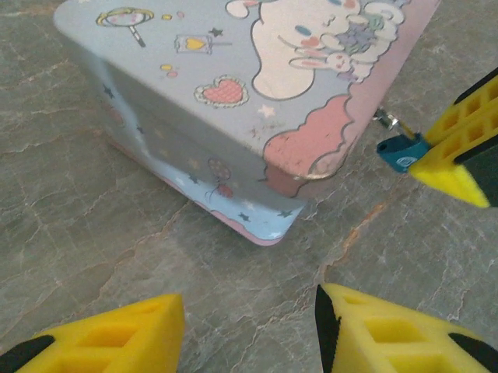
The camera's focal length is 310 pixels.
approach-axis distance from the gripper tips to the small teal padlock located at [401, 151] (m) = 0.089
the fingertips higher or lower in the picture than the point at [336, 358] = higher
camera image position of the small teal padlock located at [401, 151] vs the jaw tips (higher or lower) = higher
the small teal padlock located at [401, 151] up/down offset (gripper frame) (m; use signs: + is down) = -0.018
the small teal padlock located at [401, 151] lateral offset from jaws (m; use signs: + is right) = +0.082
